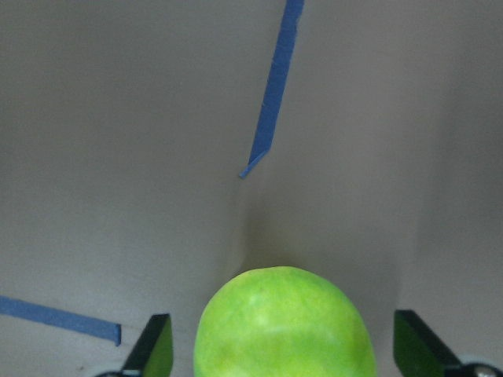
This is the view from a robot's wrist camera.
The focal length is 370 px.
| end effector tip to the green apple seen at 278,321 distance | 1.5 cm |
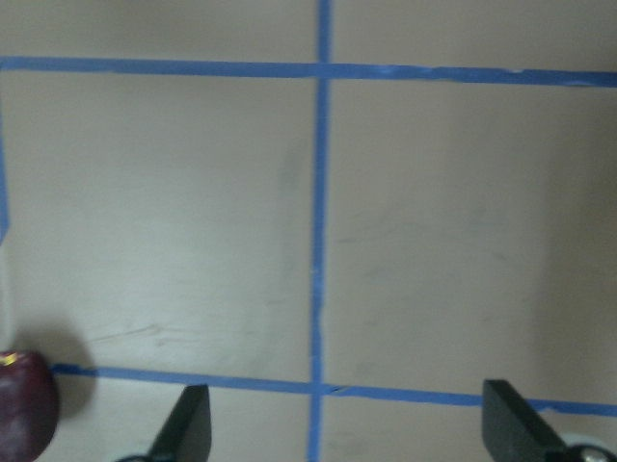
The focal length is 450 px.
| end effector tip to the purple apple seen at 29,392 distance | 29.0 cm |
